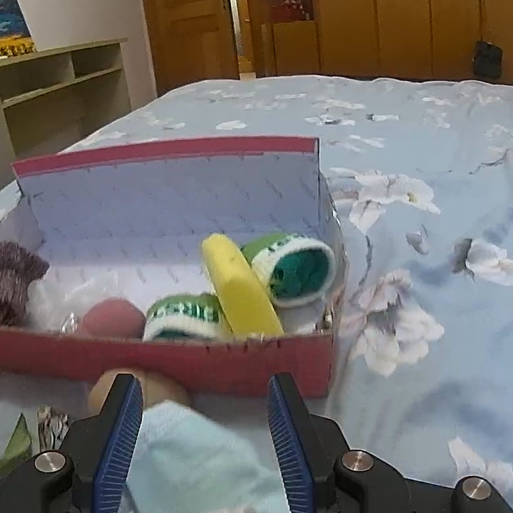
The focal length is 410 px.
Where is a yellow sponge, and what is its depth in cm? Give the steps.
Location: (241, 293)
Edges: (218, 297), (259, 280)
Size in the image = sqrt((259 - 218)^2 + (297 - 280)^2) = 44 px
Actual size: about 2.4 cm
Depth = focal length * actual size / size in the image = 410 * 2.4 / 44 = 22.4 cm
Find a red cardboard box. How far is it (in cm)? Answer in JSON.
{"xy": [127, 212], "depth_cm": 36.2}
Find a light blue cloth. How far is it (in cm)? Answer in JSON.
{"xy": [193, 466], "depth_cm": 16.2}
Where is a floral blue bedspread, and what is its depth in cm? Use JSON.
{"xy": [499, 215], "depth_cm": 33.4}
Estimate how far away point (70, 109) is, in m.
2.144
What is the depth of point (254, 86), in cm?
115.3
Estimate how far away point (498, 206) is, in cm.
35.1
